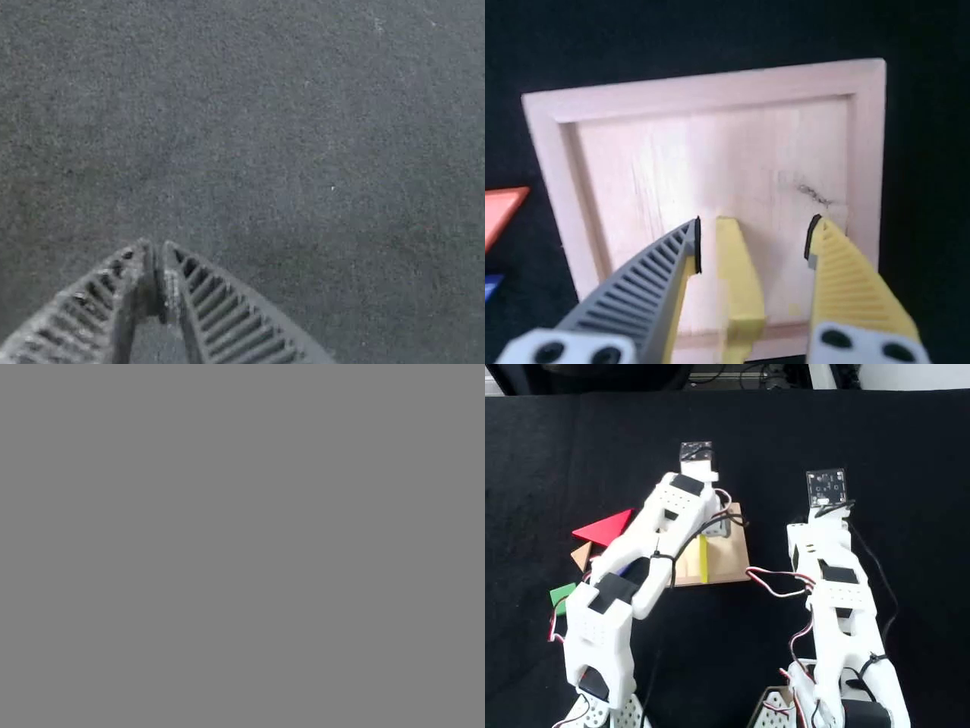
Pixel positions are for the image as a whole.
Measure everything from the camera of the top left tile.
point (x=183, y=174) / the black cloth located at (x=295, y=58) distance (inches) ... 2.8
camera depth of point (x=406, y=211) (inches) ... 8.1
point (x=109, y=233) ↔ point (x=275, y=159) distance (inches) ... 2.7
the black cloth located at (x=295, y=58) camera distance (inches) ... 8.7
distance camera to point (x=109, y=233) (inches) ... 7.1
